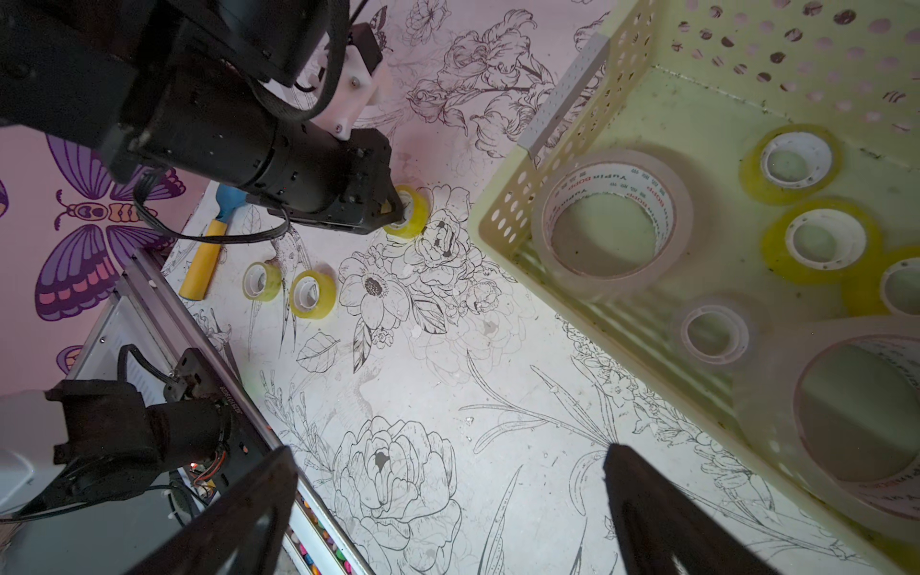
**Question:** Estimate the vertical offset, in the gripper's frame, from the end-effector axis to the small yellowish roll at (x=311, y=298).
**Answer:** down by 8.4 centimetres

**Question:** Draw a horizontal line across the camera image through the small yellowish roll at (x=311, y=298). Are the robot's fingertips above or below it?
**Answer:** below

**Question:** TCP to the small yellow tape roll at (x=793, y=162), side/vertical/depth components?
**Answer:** right by 23.1 centimetres / up by 5.8 centimetres / forward by 17.0 centimetres

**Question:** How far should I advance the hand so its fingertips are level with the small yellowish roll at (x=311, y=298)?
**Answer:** around 24.5 centimetres

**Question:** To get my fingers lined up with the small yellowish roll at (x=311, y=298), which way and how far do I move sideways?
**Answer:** left by 15.5 centimetres

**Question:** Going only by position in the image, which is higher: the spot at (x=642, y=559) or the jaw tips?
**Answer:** the jaw tips

